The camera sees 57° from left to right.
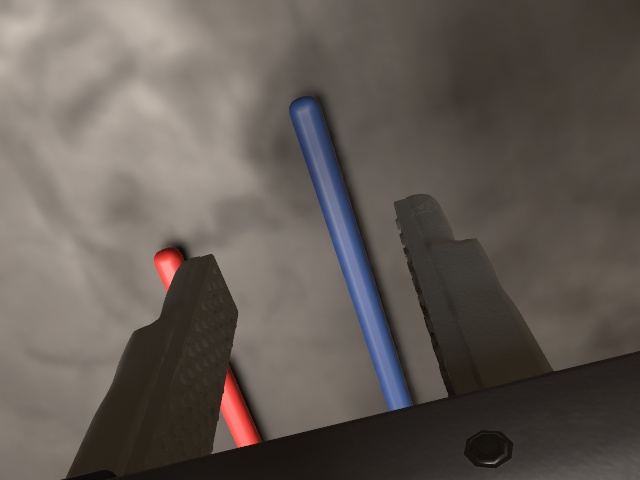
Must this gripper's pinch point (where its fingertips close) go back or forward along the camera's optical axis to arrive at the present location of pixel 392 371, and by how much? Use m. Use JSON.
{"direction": "forward", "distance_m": 0.068}

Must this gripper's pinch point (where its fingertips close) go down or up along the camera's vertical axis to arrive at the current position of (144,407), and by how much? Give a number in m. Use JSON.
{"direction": "down", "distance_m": 0.024}

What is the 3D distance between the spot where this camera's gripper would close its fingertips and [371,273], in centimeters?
5.5

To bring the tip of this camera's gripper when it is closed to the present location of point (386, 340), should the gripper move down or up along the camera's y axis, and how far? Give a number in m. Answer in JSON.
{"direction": "down", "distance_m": 0.032}

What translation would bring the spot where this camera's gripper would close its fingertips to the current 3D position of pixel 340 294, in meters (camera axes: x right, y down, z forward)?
(0.010, 0.015, 0.061)

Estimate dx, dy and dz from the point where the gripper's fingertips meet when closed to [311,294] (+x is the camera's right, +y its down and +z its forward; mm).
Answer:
(-1, 15, 61)

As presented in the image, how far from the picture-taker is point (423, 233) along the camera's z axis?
0.421 ft

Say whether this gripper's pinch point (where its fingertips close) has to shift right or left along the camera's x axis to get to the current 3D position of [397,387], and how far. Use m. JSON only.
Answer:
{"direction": "right", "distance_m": 0.032}

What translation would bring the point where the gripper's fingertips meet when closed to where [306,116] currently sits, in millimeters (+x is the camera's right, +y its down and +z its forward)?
(-2, -43, 22)

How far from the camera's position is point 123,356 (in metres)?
0.121

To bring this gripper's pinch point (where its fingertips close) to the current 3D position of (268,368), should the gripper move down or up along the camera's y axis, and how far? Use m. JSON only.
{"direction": "down", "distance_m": 0.046}

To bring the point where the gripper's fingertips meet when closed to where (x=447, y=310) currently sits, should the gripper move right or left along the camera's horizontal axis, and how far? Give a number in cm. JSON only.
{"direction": "right", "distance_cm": 2.4}

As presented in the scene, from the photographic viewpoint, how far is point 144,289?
21.5 cm

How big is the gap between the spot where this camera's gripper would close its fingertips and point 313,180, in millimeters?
41

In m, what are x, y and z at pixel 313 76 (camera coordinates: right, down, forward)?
(-0.002, -0.050, 0.181)

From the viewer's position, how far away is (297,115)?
0.179 m

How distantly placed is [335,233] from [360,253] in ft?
0.038

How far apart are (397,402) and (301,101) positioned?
0.406 feet

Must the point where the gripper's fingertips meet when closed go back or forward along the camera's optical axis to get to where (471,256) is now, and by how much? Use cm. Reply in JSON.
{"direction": "back", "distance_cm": 4.2}
